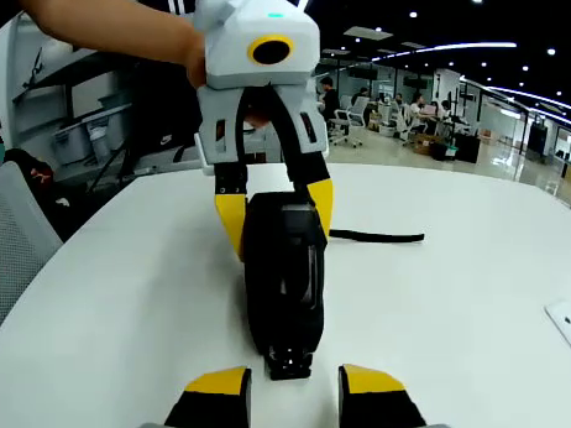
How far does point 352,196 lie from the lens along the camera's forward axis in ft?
1.25

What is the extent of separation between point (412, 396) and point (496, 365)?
3.03 inches

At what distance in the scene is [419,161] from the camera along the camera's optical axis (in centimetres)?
370.0

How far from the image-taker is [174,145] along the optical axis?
99.4cm

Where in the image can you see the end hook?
(289, 369)

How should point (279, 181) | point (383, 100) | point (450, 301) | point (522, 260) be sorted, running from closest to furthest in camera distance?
point (450, 301), point (522, 260), point (279, 181), point (383, 100)

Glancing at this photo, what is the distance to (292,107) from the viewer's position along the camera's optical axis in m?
0.18

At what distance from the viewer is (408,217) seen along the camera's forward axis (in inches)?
12.65

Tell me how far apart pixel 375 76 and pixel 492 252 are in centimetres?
625.0

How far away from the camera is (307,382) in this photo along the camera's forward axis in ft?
0.42

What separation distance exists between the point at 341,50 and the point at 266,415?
6553mm

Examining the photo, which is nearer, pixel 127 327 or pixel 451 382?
pixel 451 382

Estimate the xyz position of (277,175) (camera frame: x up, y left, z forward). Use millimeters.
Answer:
(71, 15, 474)

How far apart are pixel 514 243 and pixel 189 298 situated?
0.41 m

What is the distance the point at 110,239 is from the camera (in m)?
0.28

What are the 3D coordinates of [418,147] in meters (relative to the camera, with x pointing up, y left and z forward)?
(1.237, -2.332, 4.144)

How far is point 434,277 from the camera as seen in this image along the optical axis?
0.693ft

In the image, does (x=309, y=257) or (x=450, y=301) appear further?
(x=450, y=301)
